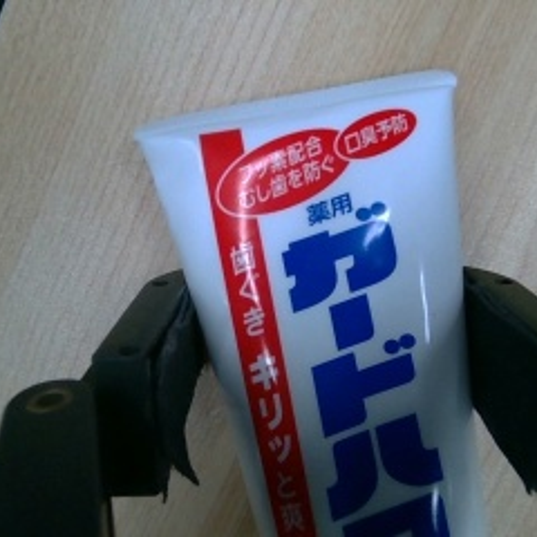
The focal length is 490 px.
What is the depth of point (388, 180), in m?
0.085
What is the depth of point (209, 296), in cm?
7.6
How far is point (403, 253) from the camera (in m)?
0.085
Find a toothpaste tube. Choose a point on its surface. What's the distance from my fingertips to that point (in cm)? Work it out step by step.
Where the fingertips would meet: pixel (324, 296), depth: about 11.2 cm
Toothpaste tube: pixel (305, 180), depth: about 8.5 cm
Forward = object depth - fingertip depth = 8.5 - 11.2 = -2.7 cm
Right of the fingertips: about -0.5 cm
Down from the fingertips: about -2.2 cm
Total distance = sqrt(forward^2 + right^2 + down^2) = sqrt((-2.7)^2 + (-0.5)^2 + (-2.2)^2) = 3.5 cm
